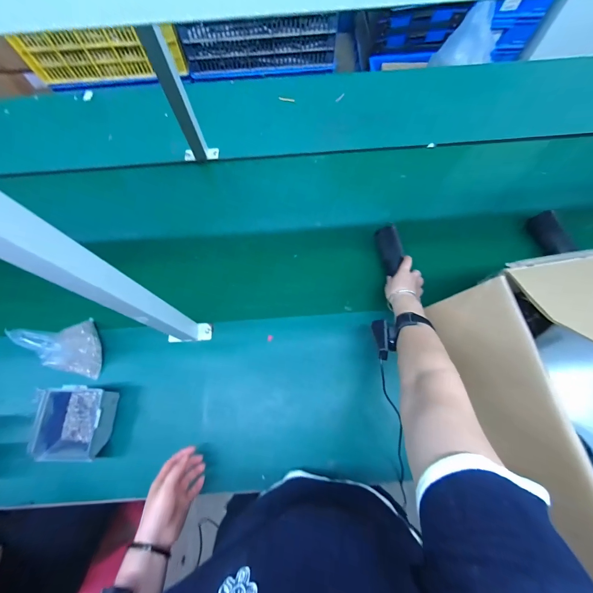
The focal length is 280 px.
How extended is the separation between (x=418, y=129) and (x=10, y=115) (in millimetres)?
1318

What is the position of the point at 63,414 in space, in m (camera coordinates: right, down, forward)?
(-0.496, 0.250, 0.588)

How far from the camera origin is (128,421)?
0.605 metres

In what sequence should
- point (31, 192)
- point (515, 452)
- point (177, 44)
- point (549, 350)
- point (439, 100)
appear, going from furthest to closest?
point (177, 44), point (439, 100), point (31, 192), point (549, 350), point (515, 452)

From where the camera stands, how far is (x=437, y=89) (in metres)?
0.985

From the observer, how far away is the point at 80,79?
48.38 inches

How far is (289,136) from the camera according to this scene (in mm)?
894

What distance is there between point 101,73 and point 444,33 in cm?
172.5

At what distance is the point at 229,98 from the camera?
2.755 feet

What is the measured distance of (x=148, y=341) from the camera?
64.4cm

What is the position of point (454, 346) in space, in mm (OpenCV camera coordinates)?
(270, 85, 473)

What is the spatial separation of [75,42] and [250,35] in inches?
28.59

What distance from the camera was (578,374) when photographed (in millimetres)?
533

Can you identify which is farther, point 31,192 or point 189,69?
point 189,69

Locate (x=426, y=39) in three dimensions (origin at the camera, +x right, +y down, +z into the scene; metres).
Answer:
(0.699, -1.383, 1.494)

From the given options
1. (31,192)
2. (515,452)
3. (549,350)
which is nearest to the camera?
(515,452)

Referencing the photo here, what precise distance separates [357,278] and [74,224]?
90.4 cm

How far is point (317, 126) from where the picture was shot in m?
0.900

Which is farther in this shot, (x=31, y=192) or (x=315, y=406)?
(x=31, y=192)

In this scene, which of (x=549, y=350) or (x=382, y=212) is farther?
(x=382, y=212)

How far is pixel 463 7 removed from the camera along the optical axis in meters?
1.377

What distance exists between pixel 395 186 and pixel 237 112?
1.788 feet

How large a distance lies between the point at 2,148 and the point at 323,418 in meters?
1.197
